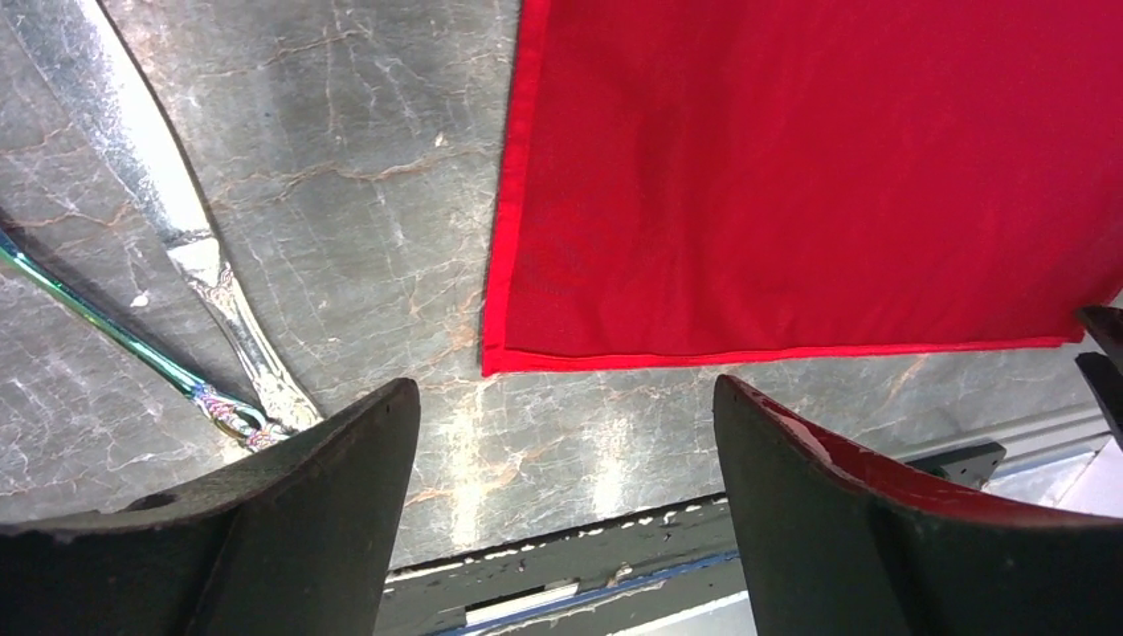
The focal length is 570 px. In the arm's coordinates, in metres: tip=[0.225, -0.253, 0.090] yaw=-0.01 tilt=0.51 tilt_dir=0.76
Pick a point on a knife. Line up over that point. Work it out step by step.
Knife: pixel (64, 29)
Where the gripper would land: (483, 266)
Gap right in the image ~ -0.098 m
Gap up in the image ~ 0.083 m
Image right, in the arm's axes = (cos(yaw), sin(yaw)) = (cos(-0.01), sin(-0.01)) = (1.000, -0.010)
Image up, in the arm's axes = (-sin(yaw), cos(yaw)) = (0.010, 1.000)
Move = gap right * image right + gap up * image up = -0.098 * (1.000, -0.010) + 0.083 * (0.010, 1.000) = (-0.097, 0.084) m
Target = tip + move = (0.225, -0.253) + (-0.097, 0.084) = (0.128, -0.169) m
Distance to move = sqrt((-0.097)**2 + 0.084**2) = 0.128 m
Lined up already (within 0.02 m)? 0.128 >= 0.02, so no
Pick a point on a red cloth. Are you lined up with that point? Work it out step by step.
Red cloth: pixel (812, 178)
Where the gripper would land: (483, 266)
Gap right in the image ~ 0.149 m
Gap up in the image ~ 0.016 m
Image right, in the arm's axes = (cos(yaw), sin(yaw)) = (cos(-0.01), sin(-0.01)) = (1.000, -0.010)
Image up, in the arm's axes = (-sin(yaw), cos(yaw)) = (0.010, 1.000)
Move = gap right * image right + gap up * image up = 0.149 * (1.000, -0.010) + 0.016 * (0.010, 1.000) = (0.149, 0.015) m
Target = tip + move = (0.225, -0.253) + (0.149, 0.015) = (0.374, -0.238) m
Distance to move = sqrt(0.149**2 + 0.015**2) = 0.150 m
Lined up (within 0.02 m)? 0.150 >= 0.02, so no
